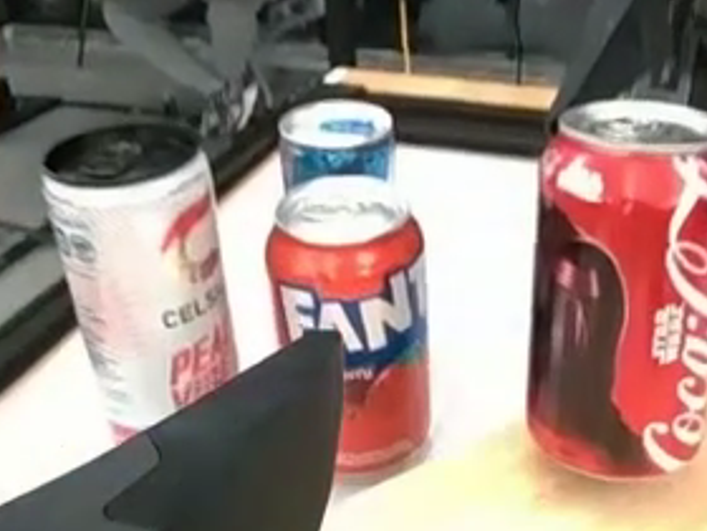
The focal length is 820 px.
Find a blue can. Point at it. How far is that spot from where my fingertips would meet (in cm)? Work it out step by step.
Where the fingertips would meet: at (547, 365), depth ~ 11.0 cm
Blue can: at (332, 145), depth ~ 36.1 cm
Forward = object depth - fingertip depth = 36.1 - 11.0 = 25.1 cm
Right of the fingertips ~ -7.2 cm
Down from the fingertips ~ -5.3 cm
Straight-line distance = sqrt(forward**2 + right**2 + down**2) = sqrt(25.1**2 + (-7.2)**2 + (-5.3)**2) = 26.6 cm
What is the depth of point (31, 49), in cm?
370.7
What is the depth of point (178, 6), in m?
2.81
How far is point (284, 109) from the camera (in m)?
0.71
